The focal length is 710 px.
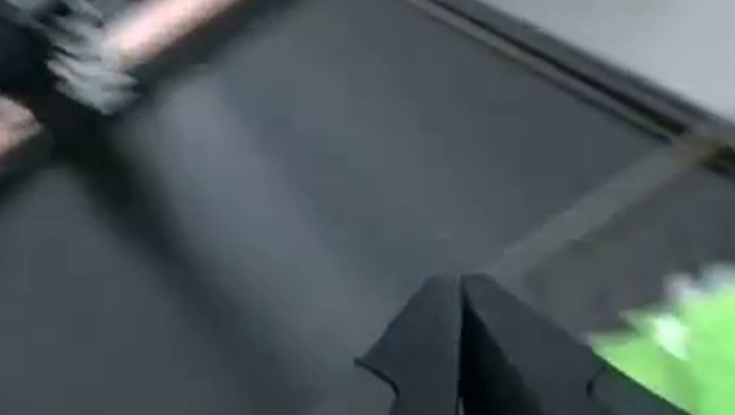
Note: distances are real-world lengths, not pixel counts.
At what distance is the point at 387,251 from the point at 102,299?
25.6 cm

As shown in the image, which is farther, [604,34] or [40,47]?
[604,34]

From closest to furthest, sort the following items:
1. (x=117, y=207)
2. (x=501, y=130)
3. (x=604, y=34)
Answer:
(x=501, y=130), (x=117, y=207), (x=604, y=34)

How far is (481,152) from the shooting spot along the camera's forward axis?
559 mm

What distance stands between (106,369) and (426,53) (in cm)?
39.1

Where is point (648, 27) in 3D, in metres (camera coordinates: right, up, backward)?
(0.760, 0.487, -1.881)

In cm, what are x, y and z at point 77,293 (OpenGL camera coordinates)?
(-25.1, -7.4, -62.2)

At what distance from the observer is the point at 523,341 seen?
0.080 m

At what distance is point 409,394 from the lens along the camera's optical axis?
0.221 feet

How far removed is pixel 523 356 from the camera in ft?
0.247

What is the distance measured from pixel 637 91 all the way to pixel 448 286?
0.489 m

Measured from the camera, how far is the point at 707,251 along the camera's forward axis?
43.4cm

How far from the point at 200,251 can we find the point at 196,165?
0.383ft

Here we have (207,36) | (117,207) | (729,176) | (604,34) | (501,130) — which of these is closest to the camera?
(729,176)

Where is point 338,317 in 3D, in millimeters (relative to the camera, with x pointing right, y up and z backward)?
(-20, -76, -498)

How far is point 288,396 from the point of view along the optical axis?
0.470 metres

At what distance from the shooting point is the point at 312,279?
1.747 feet

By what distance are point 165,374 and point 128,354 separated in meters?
0.045

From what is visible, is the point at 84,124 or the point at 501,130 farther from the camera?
the point at 84,124

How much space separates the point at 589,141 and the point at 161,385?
36.3 centimetres

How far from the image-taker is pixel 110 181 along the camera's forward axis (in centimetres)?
72.0

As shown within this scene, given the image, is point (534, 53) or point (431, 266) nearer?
point (431, 266)

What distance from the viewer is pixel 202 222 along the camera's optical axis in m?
0.625
